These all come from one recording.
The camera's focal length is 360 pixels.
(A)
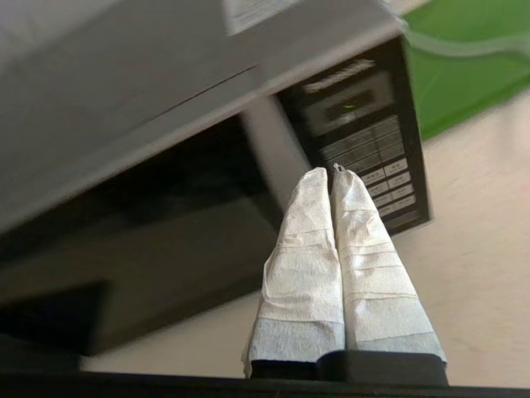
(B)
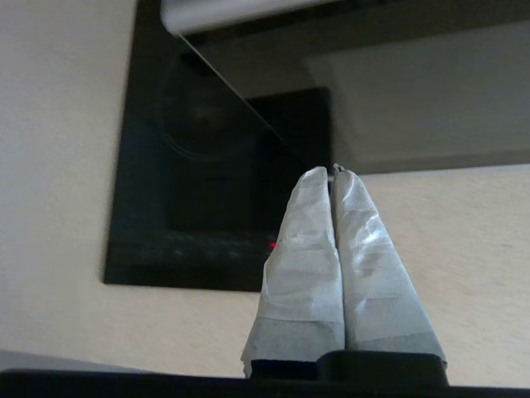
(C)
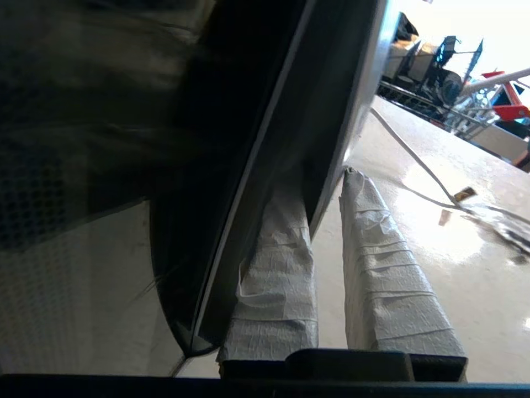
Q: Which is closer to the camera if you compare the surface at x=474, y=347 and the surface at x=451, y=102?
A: the surface at x=474, y=347
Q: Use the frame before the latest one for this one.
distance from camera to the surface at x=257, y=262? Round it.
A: around 38 centimeters
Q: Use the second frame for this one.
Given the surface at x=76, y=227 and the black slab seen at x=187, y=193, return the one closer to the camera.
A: the black slab seen at x=187, y=193
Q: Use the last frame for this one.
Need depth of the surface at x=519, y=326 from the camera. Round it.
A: around 35 centimeters
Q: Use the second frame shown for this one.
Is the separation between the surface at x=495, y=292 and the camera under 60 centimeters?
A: yes
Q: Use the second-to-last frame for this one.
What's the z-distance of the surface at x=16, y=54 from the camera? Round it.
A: around 62 centimeters
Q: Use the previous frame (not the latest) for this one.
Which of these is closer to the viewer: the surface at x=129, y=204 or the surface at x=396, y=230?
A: the surface at x=396, y=230
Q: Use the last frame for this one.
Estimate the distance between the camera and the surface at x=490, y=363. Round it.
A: around 31 centimeters
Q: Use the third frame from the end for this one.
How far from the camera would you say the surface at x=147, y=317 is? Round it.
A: around 46 centimeters
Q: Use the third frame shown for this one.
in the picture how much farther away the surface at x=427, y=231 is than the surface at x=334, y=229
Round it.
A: around 6 centimeters
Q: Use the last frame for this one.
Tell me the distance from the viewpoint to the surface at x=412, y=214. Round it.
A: around 44 centimeters
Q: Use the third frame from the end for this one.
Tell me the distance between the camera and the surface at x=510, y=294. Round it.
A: around 35 centimeters
